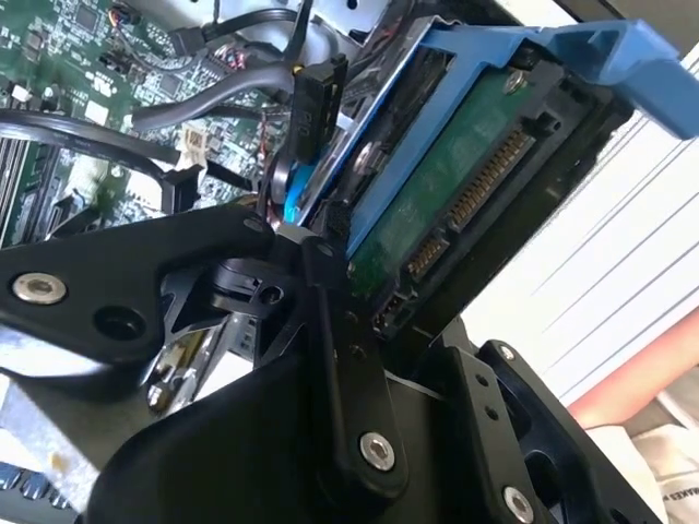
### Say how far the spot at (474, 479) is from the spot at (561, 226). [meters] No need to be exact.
About 0.33 m.

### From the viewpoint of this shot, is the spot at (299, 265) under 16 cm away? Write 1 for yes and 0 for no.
1

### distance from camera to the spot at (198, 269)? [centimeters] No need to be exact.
About 9 cm.

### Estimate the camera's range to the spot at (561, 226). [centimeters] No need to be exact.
About 35 cm.

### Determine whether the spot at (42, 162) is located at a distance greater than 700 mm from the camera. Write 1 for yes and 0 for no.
0

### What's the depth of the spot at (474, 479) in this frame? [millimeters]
About 69 mm.

